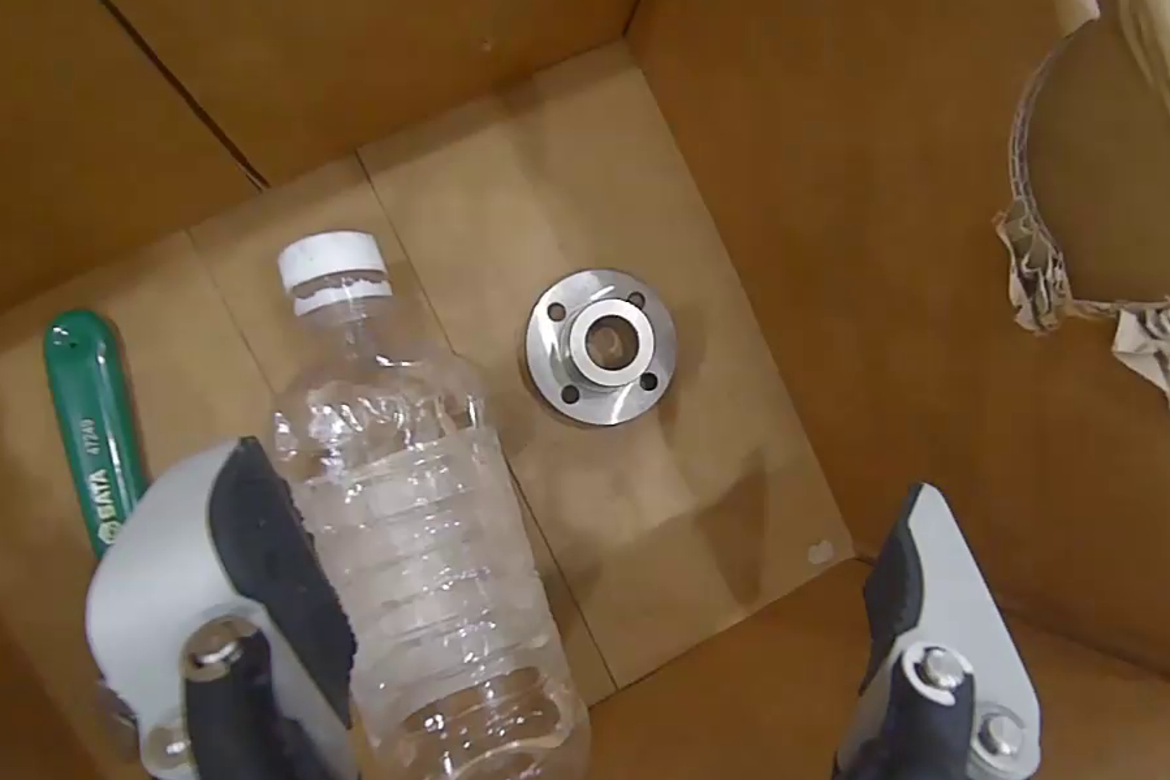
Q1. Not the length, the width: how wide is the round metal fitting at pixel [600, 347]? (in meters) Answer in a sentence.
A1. The real width of the round metal fitting at pixel [600, 347] is roughly 0.057 meters.

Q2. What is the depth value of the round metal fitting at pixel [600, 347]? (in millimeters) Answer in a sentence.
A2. The distance from the camera to the round metal fitting at pixel [600, 347] is 238 millimeters.

